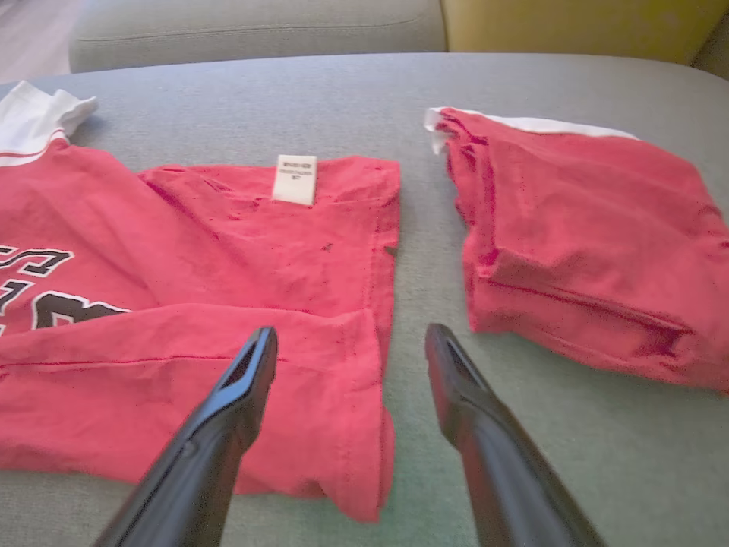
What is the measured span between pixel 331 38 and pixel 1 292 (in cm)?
49.4

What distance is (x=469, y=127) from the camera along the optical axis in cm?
20.8

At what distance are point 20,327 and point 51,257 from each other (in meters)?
0.05

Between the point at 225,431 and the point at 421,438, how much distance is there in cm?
13.3

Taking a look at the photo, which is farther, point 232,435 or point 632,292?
point 632,292

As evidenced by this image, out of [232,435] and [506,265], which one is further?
[506,265]

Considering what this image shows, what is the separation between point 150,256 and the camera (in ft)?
0.69

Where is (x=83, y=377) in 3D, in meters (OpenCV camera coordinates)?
(-0.145, 0.053, 0.180)

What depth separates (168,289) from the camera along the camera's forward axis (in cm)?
19.8

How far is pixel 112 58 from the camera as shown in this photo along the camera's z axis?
53.9 cm

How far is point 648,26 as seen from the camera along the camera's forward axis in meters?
0.47

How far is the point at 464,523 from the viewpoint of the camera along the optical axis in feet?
0.53

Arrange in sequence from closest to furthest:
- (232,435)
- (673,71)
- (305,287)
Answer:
(232,435)
(305,287)
(673,71)

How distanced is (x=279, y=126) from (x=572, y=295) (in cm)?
25.0

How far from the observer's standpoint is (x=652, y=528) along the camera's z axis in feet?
0.52

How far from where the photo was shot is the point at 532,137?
0.23 m

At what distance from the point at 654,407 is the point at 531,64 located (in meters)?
0.33

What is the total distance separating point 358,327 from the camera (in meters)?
0.19

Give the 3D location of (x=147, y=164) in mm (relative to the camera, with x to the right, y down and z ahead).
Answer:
(-168, -84, 287)

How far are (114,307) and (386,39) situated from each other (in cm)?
51.1

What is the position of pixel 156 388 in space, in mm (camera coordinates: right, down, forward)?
(-101, 56, 173)

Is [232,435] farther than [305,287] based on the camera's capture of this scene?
No

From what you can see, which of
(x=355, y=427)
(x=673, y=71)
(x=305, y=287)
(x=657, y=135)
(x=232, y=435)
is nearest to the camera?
(x=232, y=435)
